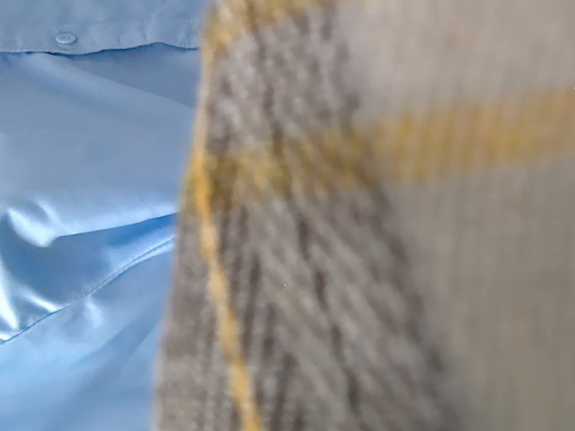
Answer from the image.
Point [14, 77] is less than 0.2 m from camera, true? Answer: No.
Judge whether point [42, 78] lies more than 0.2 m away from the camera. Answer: Yes.
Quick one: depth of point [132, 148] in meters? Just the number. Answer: 0.301
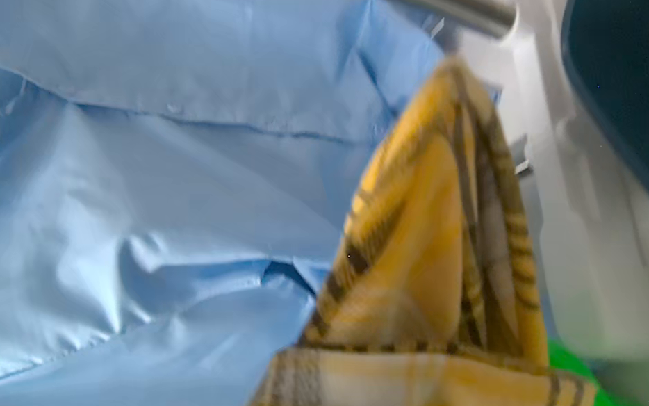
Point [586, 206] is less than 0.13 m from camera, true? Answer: No.
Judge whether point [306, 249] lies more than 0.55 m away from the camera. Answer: No.
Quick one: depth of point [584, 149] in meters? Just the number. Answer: 0.271
